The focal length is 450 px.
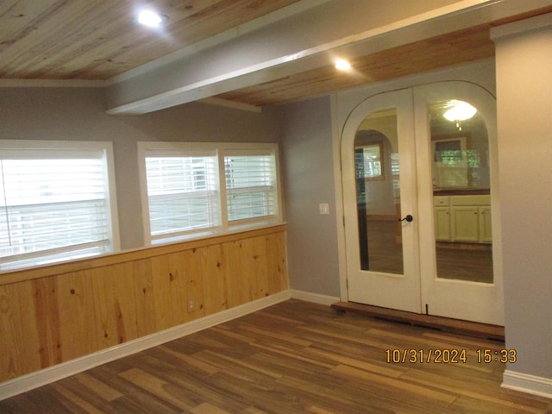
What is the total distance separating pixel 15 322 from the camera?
325cm

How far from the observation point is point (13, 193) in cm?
328

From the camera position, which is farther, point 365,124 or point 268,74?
point 365,124

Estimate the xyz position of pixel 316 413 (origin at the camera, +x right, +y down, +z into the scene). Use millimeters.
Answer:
(247, 1247, 2723)

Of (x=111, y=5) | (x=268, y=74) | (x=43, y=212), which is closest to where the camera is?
(x=111, y=5)

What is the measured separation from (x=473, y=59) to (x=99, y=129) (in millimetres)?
3069

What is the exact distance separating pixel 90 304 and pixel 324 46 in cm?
273

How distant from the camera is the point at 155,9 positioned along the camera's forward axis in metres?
2.24

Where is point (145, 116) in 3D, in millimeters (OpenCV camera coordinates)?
(-1170, -815, 4039)

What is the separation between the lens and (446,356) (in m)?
3.41

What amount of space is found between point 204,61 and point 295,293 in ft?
10.2

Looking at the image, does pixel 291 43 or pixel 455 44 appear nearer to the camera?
pixel 291 43

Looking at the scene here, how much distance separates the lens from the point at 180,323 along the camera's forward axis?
4227 millimetres

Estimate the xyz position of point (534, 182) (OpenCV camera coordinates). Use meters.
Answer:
(1.50, -0.14, 2.62)

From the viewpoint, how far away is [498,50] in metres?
2.68

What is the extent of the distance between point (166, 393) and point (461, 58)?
3.29 meters

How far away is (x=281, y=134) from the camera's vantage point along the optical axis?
206 inches

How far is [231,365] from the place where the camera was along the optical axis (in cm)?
352

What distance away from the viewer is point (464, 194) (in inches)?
152

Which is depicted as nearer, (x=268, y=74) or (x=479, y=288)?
(x=268, y=74)

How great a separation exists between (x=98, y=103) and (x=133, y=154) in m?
0.51

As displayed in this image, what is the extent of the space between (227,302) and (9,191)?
2254 millimetres

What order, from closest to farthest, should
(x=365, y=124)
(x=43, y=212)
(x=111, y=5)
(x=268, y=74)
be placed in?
(x=111, y=5) < (x=268, y=74) < (x=43, y=212) < (x=365, y=124)
